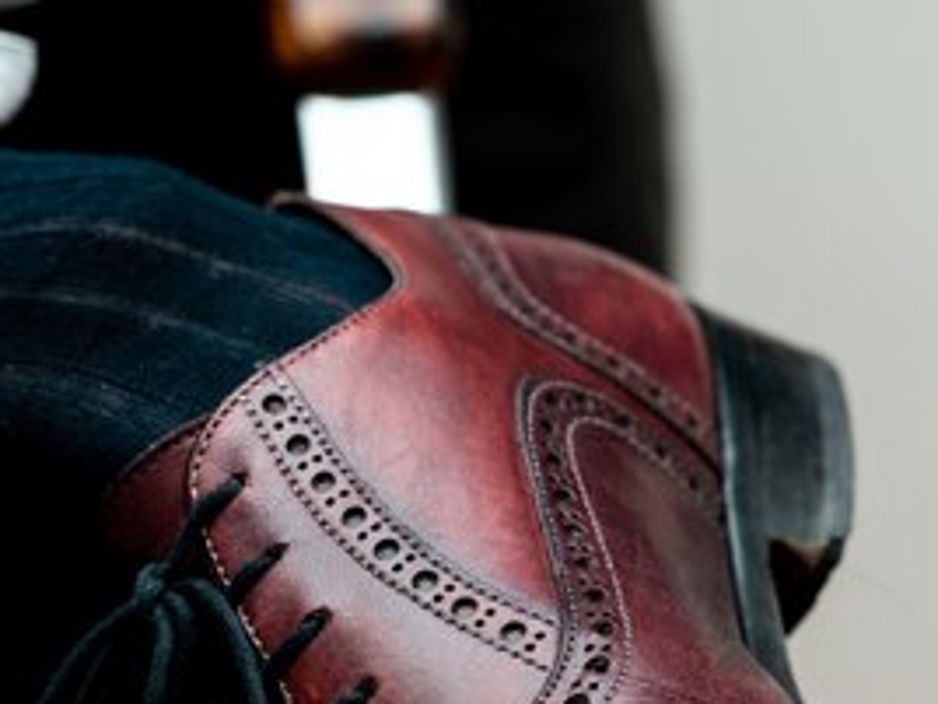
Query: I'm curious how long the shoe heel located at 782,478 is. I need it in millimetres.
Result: Roughly 75 millimetres.
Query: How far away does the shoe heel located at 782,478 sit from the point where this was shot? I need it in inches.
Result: Roughly 30.4 inches.
